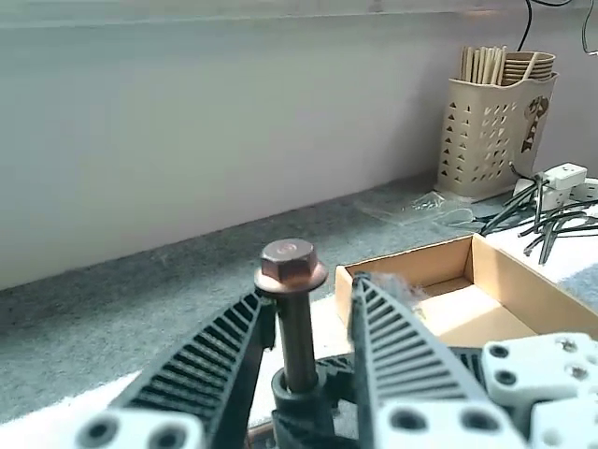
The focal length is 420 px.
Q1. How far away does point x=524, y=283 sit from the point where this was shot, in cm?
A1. 36.4

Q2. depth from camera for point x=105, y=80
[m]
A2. 0.402

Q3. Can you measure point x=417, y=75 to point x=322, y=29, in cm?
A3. 17.0

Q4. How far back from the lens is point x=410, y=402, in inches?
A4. 3.2

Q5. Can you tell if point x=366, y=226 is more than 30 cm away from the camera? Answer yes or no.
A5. yes

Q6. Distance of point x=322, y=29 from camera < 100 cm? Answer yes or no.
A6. yes

